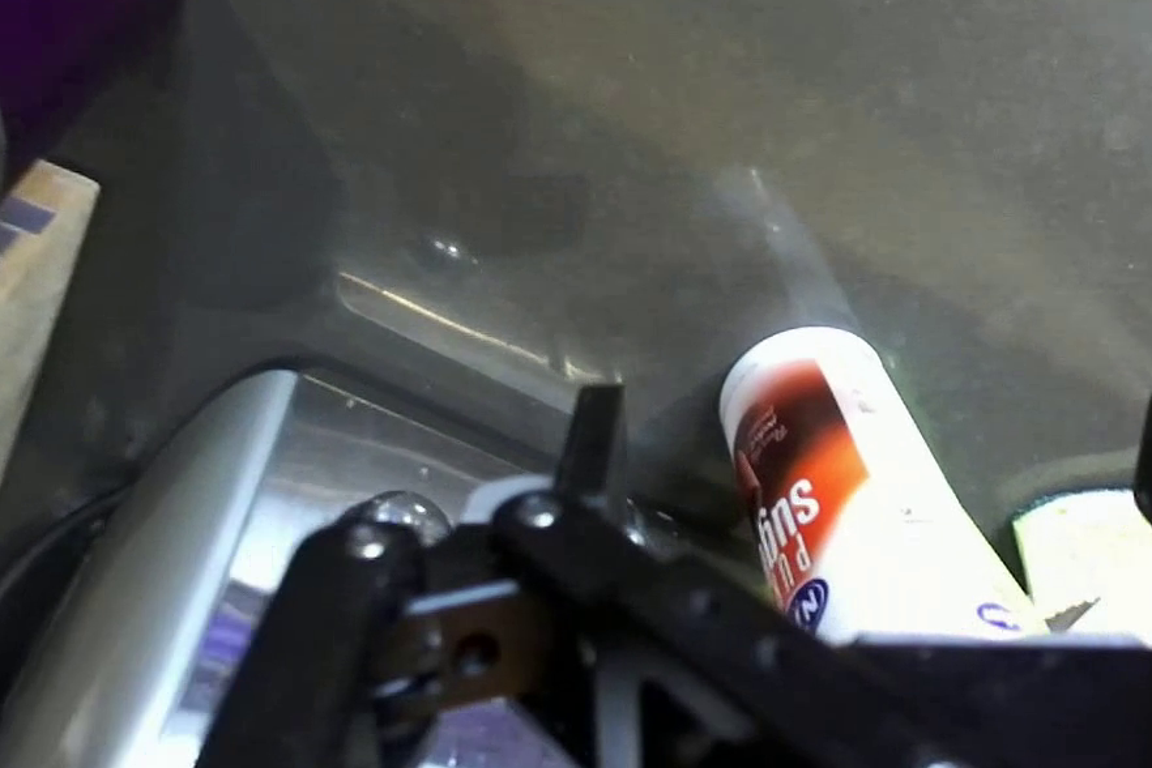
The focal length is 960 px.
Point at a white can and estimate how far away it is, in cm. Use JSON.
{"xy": [882, 563], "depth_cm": 31.0}
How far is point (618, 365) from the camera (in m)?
0.419
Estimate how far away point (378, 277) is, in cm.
38.1
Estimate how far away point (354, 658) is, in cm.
8.9
